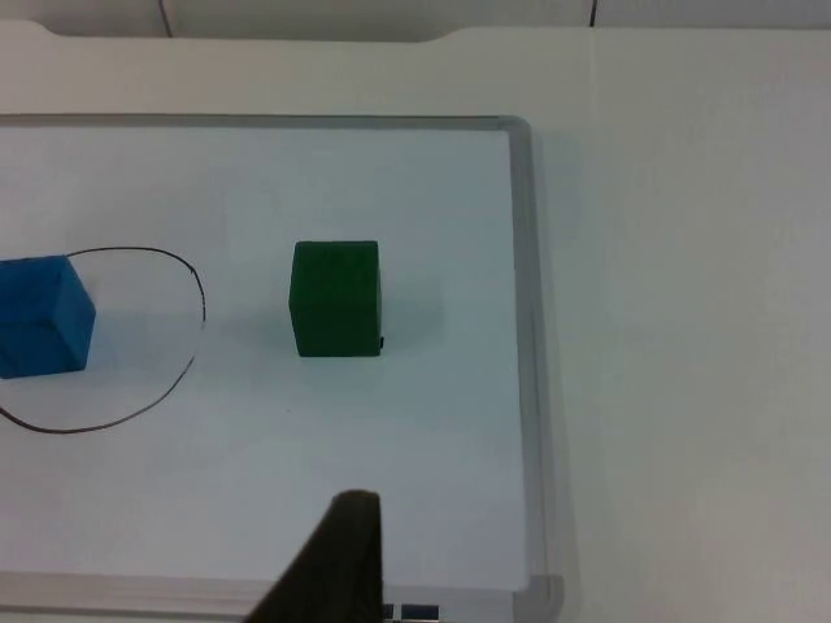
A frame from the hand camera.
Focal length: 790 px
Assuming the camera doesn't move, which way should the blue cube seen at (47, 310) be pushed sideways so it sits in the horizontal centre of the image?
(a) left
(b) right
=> (b) right
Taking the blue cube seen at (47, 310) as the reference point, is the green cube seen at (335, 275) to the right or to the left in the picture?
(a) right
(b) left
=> (a) right
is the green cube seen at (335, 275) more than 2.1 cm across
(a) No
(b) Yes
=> (b) Yes
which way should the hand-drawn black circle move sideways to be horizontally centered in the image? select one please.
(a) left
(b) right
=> (b) right
